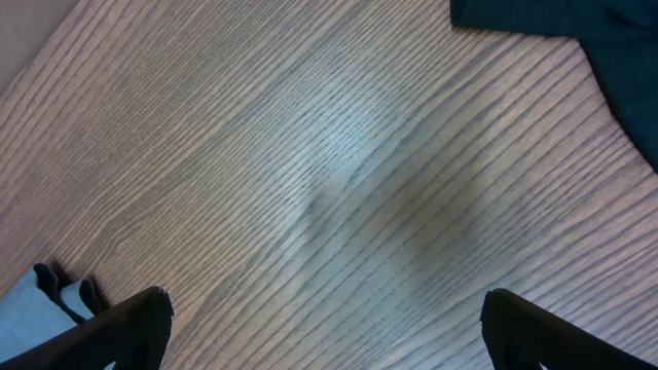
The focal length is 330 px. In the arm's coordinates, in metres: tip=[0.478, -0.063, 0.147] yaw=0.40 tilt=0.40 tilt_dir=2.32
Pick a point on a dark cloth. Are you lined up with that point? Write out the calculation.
Dark cloth: pixel (613, 25)
Spot straight below the gripper: (356, 219)
Error right in the image ≈ 0.160 m
Error up in the image ≈ 0.129 m
Image right, in the arm's axes = (cos(yaw), sin(yaw)) = (cos(0.40), sin(0.40)) = (0.921, 0.389)
Image up, in the arm's axes = (-sin(yaw), cos(yaw)) = (-0.389, 0.921)
Move = error right * image right + error up * image up = 0.160 * (0.921, 0.389) + 0.129 * (-0.389, 0.921) = (0.097, 0.181) m
Goal = tip + move = (0.478, -0.063) + (0.097, 0.181) = (0.575, 0.118) m
Length of the move = sqrt(0.097^2 + 0.181^2) = 0.205 m
Lined up (within 0.02 m)? 0.205 >= 0.02, so no
